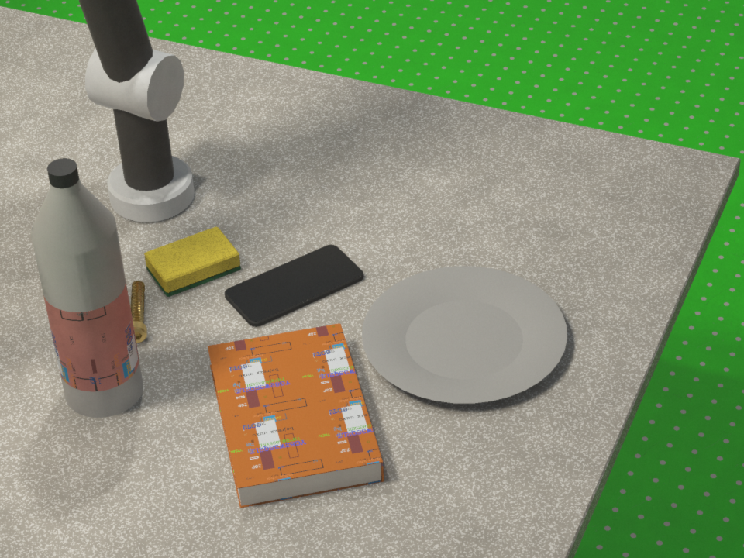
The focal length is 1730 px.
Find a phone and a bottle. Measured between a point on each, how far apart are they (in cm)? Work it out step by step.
Phone: pixel (293, 285), depth ~ 206.0 cm
Bottle: pixel (86, 297), depth ~ 180.1 cm
Offset across the image ~ 20.3 cm
Depth offset = 206.0 - 180.1 = 25.9 cm
Distance = sqrt(offset across the image**2 + depth offset**2) = sqrt(20.3**2 + 25.9**2) = 32.9 cm
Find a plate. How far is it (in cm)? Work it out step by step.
Pixel: (464, 334)
Edge pixels: (362, 334), (566, 334)
Apparent size = 566 - 362 = 204 px
Real size ~ 23.2 cm
Distance = focal length * real size / apparent size = 1730 * 23.2 / 204 = 196.7 cm
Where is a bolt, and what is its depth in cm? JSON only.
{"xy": [138, 310], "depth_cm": 202.0}
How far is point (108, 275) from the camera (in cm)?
180.1
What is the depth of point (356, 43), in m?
3.73
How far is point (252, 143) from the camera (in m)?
2.30
